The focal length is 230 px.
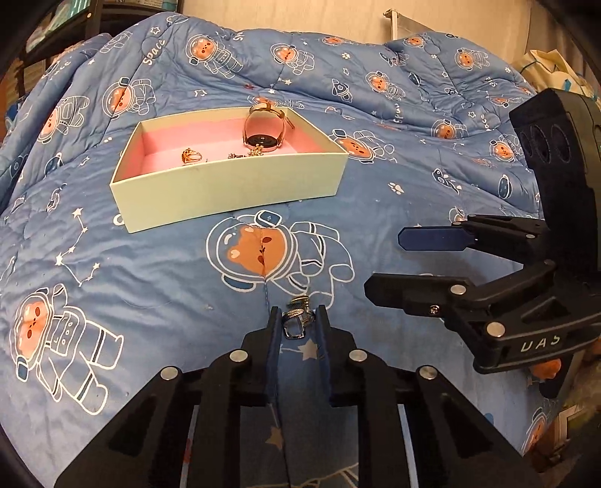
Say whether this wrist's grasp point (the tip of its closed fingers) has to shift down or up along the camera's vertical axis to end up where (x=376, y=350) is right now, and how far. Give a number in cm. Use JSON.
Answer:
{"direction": "down", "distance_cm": 2.2}

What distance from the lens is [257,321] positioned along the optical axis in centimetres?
12.5

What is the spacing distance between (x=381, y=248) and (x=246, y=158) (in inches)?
4.95

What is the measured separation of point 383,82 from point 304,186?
525 mm

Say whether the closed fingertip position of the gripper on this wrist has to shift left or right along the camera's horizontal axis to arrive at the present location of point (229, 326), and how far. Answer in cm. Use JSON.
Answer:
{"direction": "left", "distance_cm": 3.9}

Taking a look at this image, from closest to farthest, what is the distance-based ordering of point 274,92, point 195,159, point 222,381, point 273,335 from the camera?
1. point 222,381
2. point 273,335
3. point 195,159
4. point 274,92

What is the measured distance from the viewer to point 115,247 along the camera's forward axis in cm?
13.6

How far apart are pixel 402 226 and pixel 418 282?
123 mm

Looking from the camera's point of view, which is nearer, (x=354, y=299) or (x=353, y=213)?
(x=354, y=299)

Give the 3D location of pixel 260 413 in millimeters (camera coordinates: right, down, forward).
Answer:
(-19, 77, 90)

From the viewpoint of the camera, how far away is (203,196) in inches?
6.32

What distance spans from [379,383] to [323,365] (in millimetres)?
25

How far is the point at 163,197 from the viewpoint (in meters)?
0.143

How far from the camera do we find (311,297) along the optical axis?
0.142 meters

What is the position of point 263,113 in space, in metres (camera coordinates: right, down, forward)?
(-0.046, -0.177, 0.251)

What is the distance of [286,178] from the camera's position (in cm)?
18.3

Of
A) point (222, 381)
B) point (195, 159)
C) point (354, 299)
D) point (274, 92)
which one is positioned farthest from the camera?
point (274, 92)

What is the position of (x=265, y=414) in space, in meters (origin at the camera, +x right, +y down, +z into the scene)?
(-0.017, 0.078, 0.090)

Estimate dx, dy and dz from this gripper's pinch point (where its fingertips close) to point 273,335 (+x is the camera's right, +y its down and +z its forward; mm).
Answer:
(-11, 1, -36)

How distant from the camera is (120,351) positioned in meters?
0.089

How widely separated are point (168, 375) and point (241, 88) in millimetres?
515

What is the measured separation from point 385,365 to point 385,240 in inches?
5.24

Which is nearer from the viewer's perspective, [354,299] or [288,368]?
[288,368]

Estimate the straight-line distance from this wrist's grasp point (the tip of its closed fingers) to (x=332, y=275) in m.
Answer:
0.039

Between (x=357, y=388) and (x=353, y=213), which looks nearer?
(x=357, y=388)

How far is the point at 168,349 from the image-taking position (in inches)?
3.94

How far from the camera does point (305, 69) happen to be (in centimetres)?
39.3
